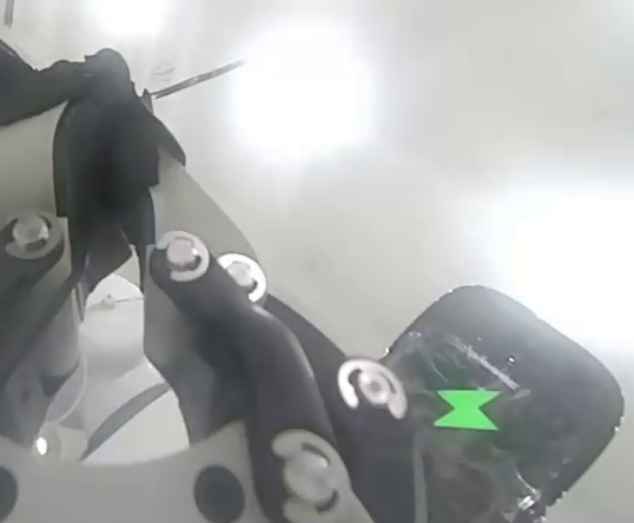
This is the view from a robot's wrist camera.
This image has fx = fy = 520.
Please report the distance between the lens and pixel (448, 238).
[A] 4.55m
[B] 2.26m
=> A
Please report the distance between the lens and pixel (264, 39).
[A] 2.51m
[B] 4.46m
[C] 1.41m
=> B
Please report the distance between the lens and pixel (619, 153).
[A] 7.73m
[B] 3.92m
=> B
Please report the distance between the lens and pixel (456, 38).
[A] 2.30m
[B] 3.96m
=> B
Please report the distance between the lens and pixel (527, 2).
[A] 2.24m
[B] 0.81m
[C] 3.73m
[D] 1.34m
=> C
